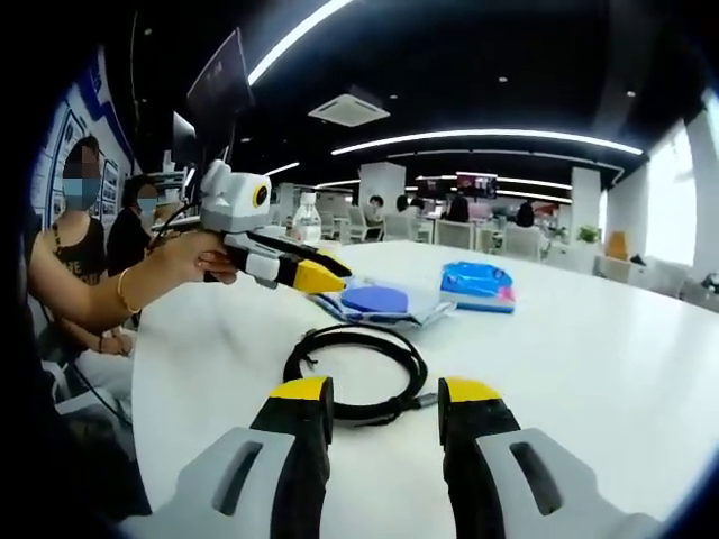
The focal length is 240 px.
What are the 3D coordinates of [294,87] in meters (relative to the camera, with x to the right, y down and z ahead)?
(-1.247, -2.676, 2.487)

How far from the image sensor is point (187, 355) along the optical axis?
189 mm

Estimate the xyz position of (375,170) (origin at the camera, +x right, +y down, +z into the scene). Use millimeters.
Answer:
(-133, -2269, 4915)

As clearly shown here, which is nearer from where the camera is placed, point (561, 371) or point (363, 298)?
point (561, 371)

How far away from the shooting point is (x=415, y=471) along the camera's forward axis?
0.111m

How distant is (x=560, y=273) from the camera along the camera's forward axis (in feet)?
2.425

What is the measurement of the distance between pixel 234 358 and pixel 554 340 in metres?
0.404

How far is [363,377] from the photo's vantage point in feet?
0.678

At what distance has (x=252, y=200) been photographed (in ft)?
0.733

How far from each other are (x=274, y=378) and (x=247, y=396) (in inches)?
1.35

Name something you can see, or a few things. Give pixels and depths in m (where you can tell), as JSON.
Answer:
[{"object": "wipes pack", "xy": [376, 301], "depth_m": 0.357}, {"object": "water bottle", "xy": [306, 216]}, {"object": "tissue pack", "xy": [478, 280], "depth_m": 0.380}, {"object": "cable coil", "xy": [355, 371]}]

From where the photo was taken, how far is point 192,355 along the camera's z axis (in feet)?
0.631

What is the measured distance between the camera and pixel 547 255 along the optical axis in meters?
2.688

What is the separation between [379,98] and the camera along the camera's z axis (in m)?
2.957

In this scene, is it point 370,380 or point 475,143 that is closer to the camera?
point 370,380

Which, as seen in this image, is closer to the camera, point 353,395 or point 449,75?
point 353,395

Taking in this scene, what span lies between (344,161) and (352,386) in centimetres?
557.1

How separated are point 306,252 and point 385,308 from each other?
137mm
